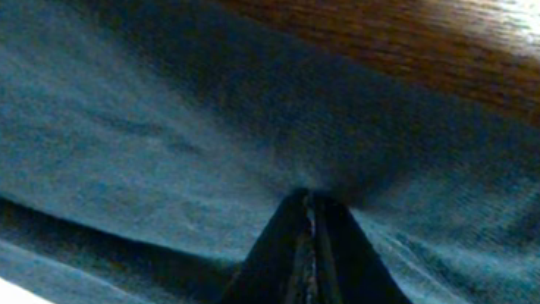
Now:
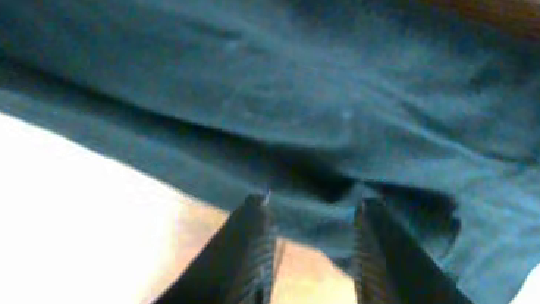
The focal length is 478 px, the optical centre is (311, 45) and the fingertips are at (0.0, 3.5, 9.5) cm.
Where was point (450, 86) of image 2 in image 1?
[473, 237]
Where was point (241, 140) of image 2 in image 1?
[184, 259]
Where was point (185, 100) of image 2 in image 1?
[103, 207]
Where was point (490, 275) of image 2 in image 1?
out of view
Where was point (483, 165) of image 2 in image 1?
out of view
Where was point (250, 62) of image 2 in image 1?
[182, 162]
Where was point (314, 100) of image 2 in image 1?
[270, 210]
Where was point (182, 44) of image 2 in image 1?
[84, 138]
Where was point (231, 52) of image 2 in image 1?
[153, 149]
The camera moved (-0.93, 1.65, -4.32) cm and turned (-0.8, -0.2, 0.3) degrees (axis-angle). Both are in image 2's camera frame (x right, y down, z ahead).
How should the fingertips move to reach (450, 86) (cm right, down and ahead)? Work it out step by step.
Match in image 1: (473, 237)
Lens distortion: small
Without the rotation = (473, 237) rotated by (0.8, 0.2, -0.3) degrees = (475, 229)
Parallax in y = 229 − 86 = 143 px
Pixels from centre = 229 − 45 = 184 px
Depth = (focal length × move down − pixels from centre × move ahead) / parallax = (478 × 1.65 − 184 × (-4.32)) / 143 = (788.7 − (-794.88)) / 143 = 1583.58 / 143 = 11.1 cm
Right of the camera = (x − centre x) × depth / focal length = (450 − 311) × 11.1 / 478 = 3.2 cm
Down from the camera = (y − centre y) × depth / focal length = (86 − 45) × 11.1 / 478 = 1.0 cm
Offset = (right, down, depth) − fingertips = (3.2, 1.0, 11.1) − (0.0, 3.5, 9.5) = (3.2, -2.5, 1.6) cm
Is that point where the fingertips would close? no
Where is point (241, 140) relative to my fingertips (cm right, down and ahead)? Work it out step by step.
Match in image 1: (184, 259)
Lens distortion: small
Without the rotation = (184, 259) rotated by (0.8, 0.2, -0.3) degrees = (188, 251)
Parallax in y = 251 − 140 = 111 px
Pixels from centre = 251 − 45 = 206 px
Depth = (focal length × move down − pixels from centre × move ahead) / parallax = (478 × 1.65 − 206 × (-4.32)) / 111 = (788.7 − (-889.92)) / 111 = 1678.62 / 111 = 15.1 cm
Right of the camera = (x − centre x) × depth / focal length = (241 − 311) × 15.1 / 478 = -2.2 cm
Down from the camera = (y − centre y) × depth / focal length = (140 − 45) × 15.1 / 478 = 3.0 cm
Offset = (right, down, depth) − fingertips = (-2.2, 3.0, 15.1) − (0.0, 3.5, 9.5) = (-2.2, -0.5, 5.6) cm
Is that point where the fingertips would close? no
